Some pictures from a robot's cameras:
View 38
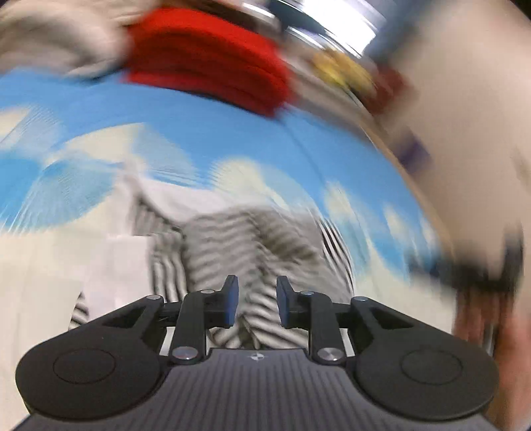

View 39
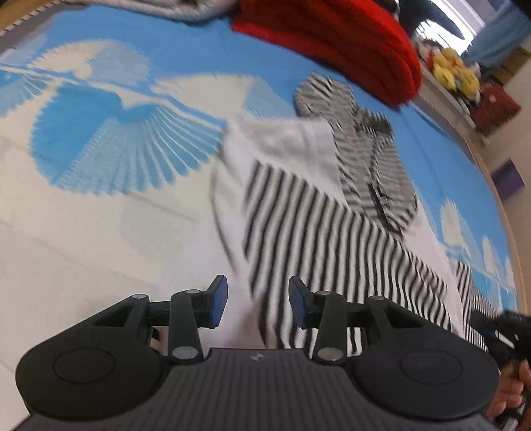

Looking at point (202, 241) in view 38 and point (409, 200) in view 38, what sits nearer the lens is point (202, 241) in view 38.
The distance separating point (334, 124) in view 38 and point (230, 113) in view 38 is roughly 28.6 in.
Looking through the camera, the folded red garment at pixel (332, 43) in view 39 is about 19.2 in away.
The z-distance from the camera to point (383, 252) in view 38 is 24.5 in.
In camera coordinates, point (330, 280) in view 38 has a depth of 17.5 in.
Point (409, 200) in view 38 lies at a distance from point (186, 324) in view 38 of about 50.1 in.
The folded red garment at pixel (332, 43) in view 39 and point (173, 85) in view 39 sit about 17.5 in from each other.
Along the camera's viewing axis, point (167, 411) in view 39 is 1.5 in out.
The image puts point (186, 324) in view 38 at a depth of 2.9 in.
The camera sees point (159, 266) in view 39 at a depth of 7.8 in.
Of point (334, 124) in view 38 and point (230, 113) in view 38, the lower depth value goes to point (230, 113) in view 38.
